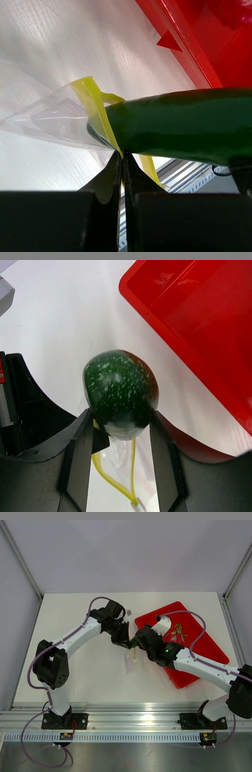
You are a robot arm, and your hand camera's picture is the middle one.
Is it more than 40 cm from the camera to the zipper at column 112, row 475?
Options: No | Yes
No
camera to the food at column 120, row 392 distance pls
Options: 11.6 cm | 55.4 cm | 25.3 cm | 121.4 cm
11.6 cm
Let me know the depth of the spot at column 249, row 384.
Options: 12.5 cm | 56.8 cm | 26.6 cm | 121.4 cm
26.6 cm
Estimate the camera's range to the spot at column 103, row 430.
Options: 3.0 cm | 5.5 cm | 19.5 cm | 10.4 cm
10.4 cm
Could you estimate how far the spot at column 89, row 430 is from the camera?
Options: 12.0 cm | 8.2 cm
12.0 cm
The food at column 120, row 392 is how far from the zipper at column 112, row 475?
Options: 27.0 cm | 13.0 cm
27.0 cm
What's the depth to the spot at column 61, row 394?
Options: 41.2 cm | 16.4 cm | 26.0 cm
41.2 cm
